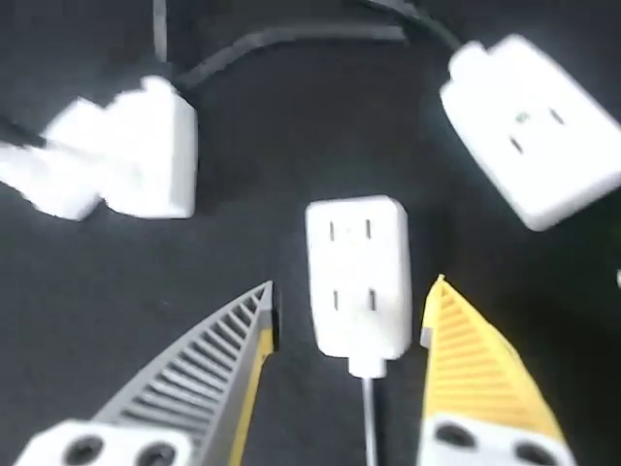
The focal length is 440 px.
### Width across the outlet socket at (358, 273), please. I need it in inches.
1.2

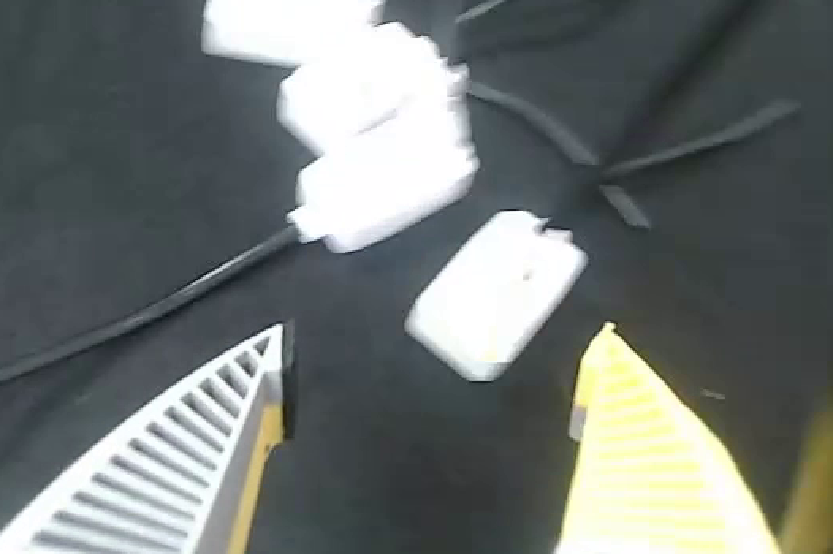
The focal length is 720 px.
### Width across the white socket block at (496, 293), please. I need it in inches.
1.3

